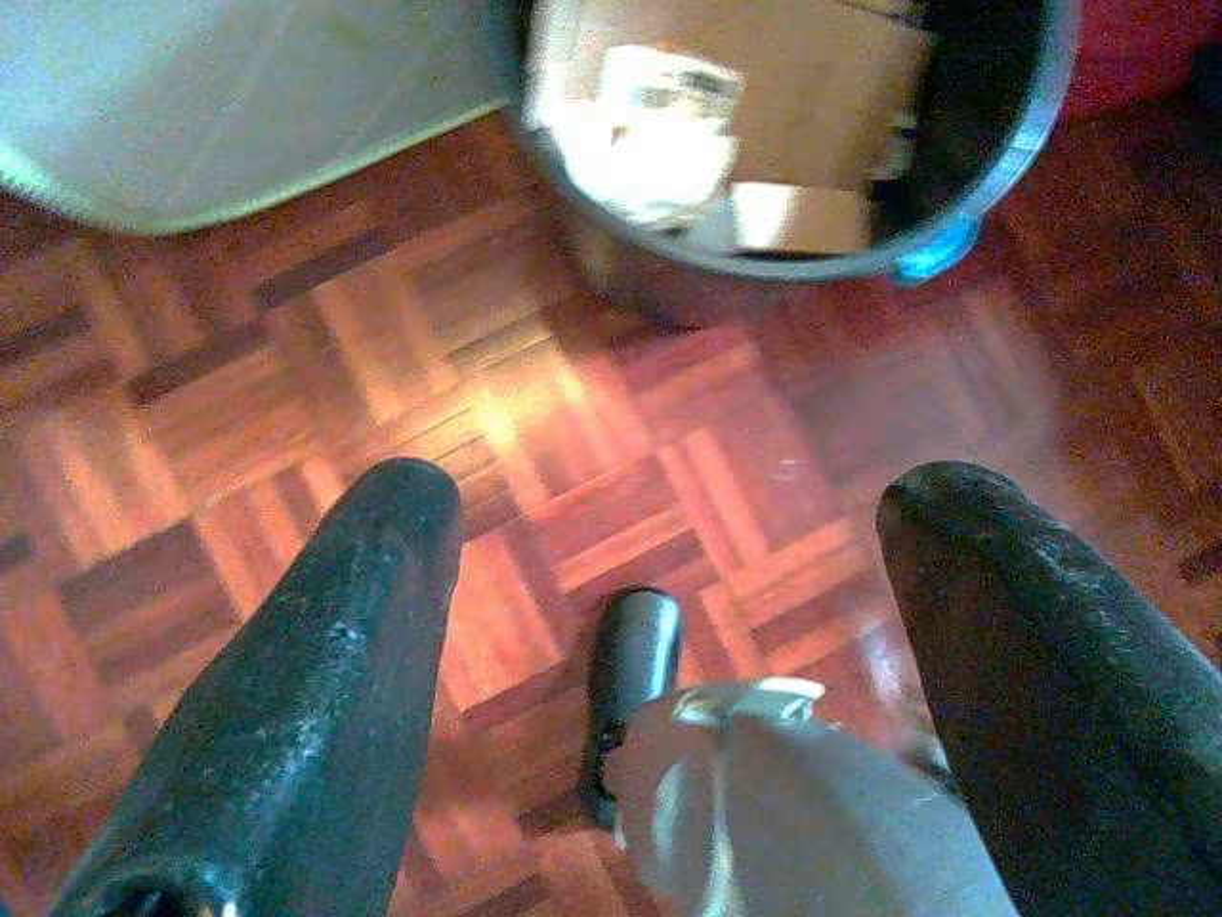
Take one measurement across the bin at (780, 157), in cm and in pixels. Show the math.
Actual span: about 27.6 cm
Endpoints: (537, 157), (1035, 157)
Span in the image = 1035 - 537 = 498 px
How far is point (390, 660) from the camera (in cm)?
7.0
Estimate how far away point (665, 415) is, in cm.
66.1
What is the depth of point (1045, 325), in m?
0.691
